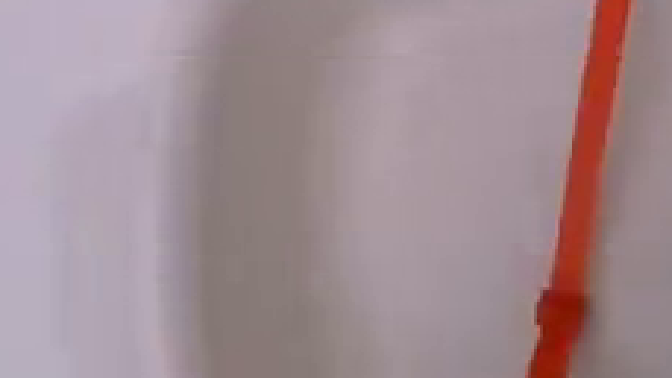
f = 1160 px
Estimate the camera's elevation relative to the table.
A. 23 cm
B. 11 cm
A
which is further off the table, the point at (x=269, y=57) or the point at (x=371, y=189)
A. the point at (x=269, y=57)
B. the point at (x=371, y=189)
A
